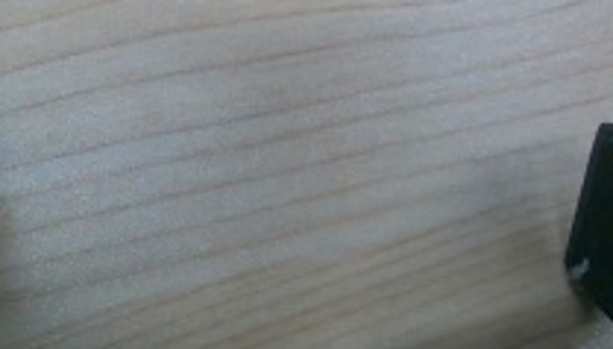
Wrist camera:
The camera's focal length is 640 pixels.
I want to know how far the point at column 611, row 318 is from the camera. 3.7 inches.
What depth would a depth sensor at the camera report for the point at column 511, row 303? 4.0 inches.
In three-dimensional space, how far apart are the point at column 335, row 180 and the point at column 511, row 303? 1.2 inches.
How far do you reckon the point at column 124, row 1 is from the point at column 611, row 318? 3.5 inches.
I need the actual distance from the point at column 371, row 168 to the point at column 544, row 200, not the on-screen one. 1.1 inches.
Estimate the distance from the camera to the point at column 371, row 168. 4.1 inches.
